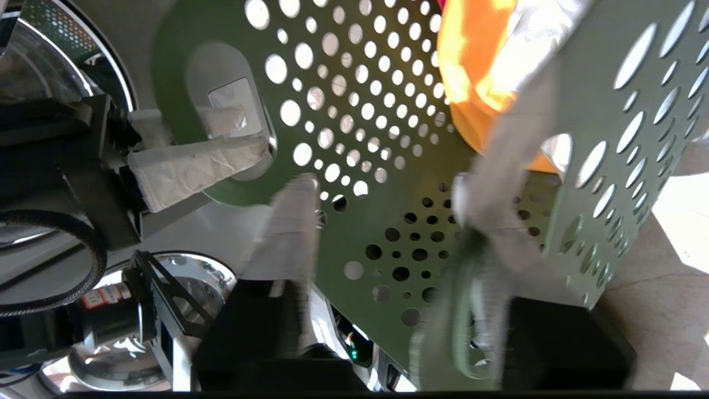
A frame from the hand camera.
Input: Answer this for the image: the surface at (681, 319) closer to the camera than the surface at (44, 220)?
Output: No.
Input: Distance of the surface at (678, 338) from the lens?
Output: 441 mm.
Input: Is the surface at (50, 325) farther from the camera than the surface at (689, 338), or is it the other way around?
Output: The surface at (50, 325).
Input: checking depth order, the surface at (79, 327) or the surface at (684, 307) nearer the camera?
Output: The surface at (684, 307).
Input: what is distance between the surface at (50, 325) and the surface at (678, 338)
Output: 876 mm.
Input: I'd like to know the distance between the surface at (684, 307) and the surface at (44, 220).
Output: 604 mm.
